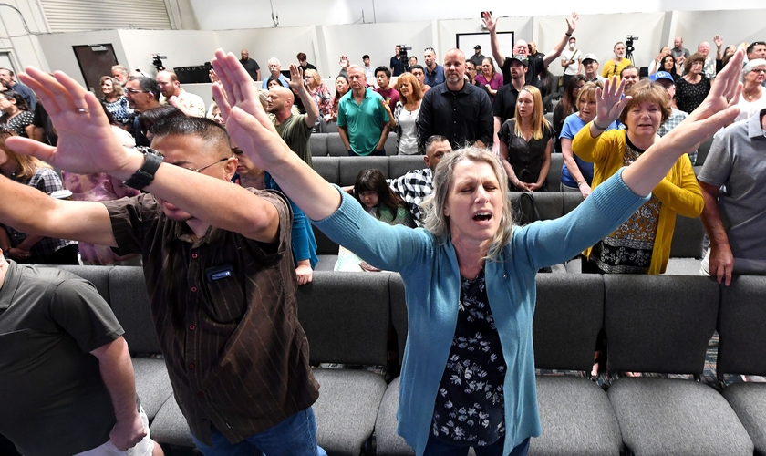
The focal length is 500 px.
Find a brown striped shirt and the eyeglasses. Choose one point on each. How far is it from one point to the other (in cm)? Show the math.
Brown striped shirt: at (222, 318), depth ≈ 124.2 cm
Eyeglasses: at (206, 166), depth ≈ 123.6 cm
Offset across the image ≈ 37.6 cm
Depth offset = 124.2 - 123.6 = 0.6 cm
Total distance = sqrt(offset across the image^2 + depth offset^2) = sqrt(37.6^2 + 0.6^2) = 37.6 cm
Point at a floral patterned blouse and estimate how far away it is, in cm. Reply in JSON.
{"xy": [471, 375], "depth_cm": 133.1}
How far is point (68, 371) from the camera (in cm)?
137.2
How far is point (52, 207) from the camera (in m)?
1.197
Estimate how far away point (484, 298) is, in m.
1.283
